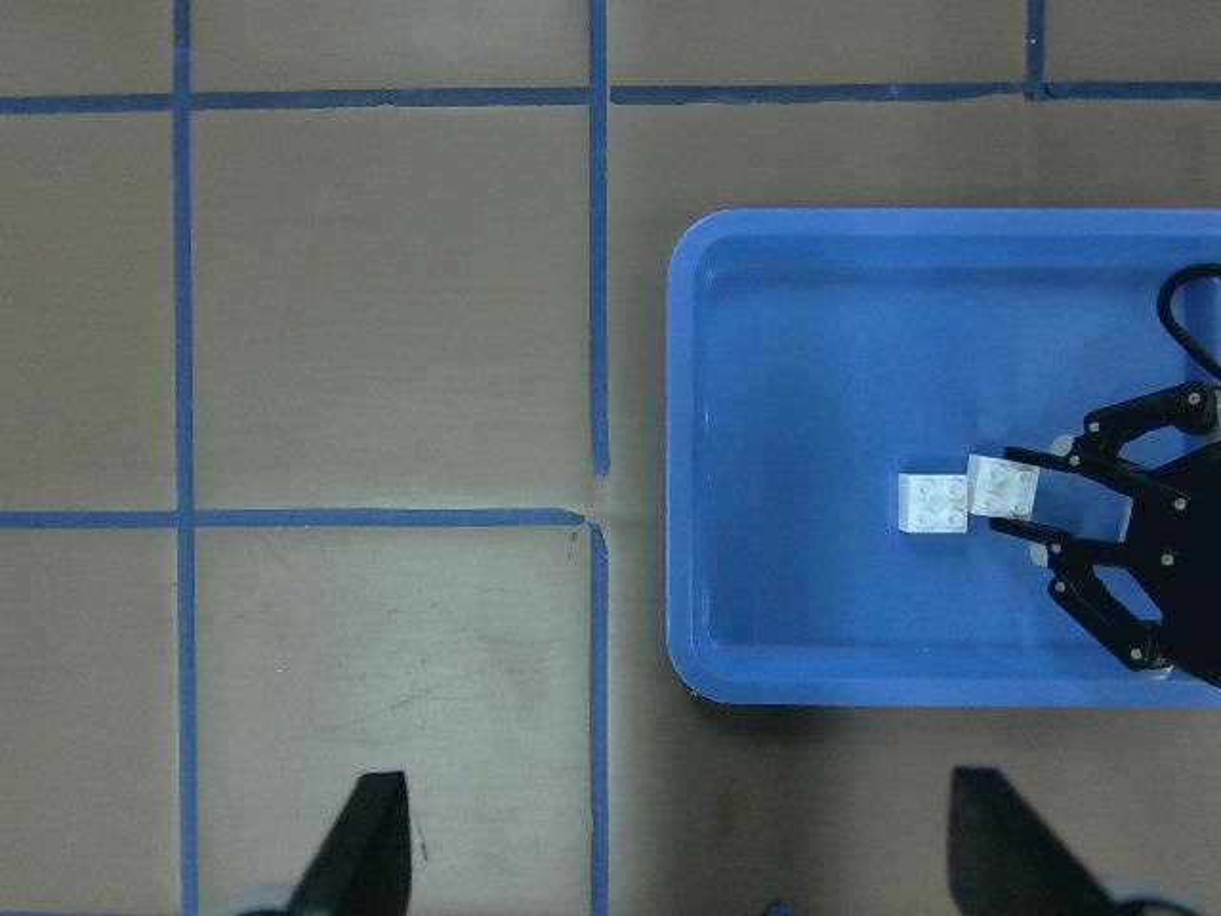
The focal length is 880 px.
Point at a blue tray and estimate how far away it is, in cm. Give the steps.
Pixel: (853, 348)
Edges: (944, 210), (944, 703)
Size in the image = 703 - 210 = 493 px
Physical size ~ 26.1 cm
Depth = focal length * physical size / size in the image = 880 * 26.1 / 493 = 46.6 cm
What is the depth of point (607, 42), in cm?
50.2
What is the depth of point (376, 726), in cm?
51.2
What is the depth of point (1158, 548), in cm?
38.7
